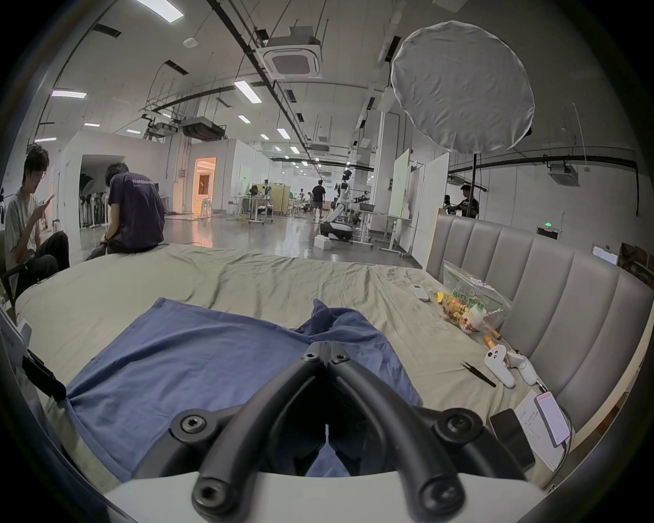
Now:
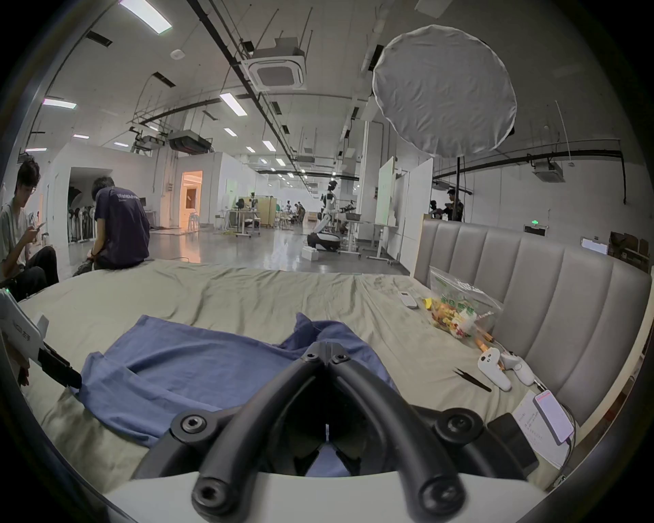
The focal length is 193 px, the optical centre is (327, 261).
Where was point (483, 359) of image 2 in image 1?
[490, 355]
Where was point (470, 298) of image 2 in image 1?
[481, 294]
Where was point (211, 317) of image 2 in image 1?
[228, 300]
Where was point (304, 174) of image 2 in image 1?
[318, 162]
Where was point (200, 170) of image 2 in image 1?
[213, 156]
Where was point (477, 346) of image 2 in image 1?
[485, 342]
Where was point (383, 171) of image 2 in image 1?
[398, 163]
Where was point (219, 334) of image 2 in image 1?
[236, 317]
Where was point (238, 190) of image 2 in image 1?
[252, 177]
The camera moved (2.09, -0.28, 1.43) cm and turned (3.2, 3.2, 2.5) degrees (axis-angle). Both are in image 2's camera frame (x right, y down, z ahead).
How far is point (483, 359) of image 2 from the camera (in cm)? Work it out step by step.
Match in image 1: (490, 355)
Lens distortion: too large to triangulate
Depth ≈ 34.2 cm
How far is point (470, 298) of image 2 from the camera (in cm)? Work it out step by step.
Match in image 1: (481, 294)
Lens distortion: too large to triangulate
Depth ≈ 40.8 cm
